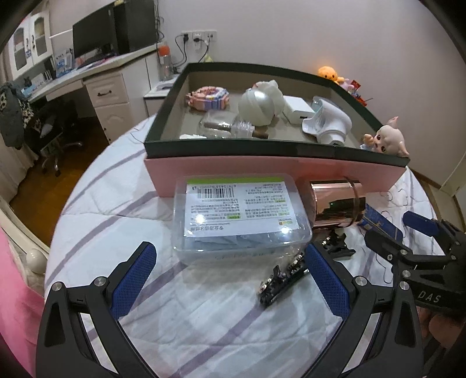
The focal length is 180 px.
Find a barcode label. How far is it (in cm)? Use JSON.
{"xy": [203, 192], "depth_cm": 12.0}
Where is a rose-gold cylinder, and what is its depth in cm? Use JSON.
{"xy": [334, 203], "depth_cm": 11.3}
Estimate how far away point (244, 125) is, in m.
0.18
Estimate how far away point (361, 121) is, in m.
0.21
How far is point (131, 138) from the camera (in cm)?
20.2
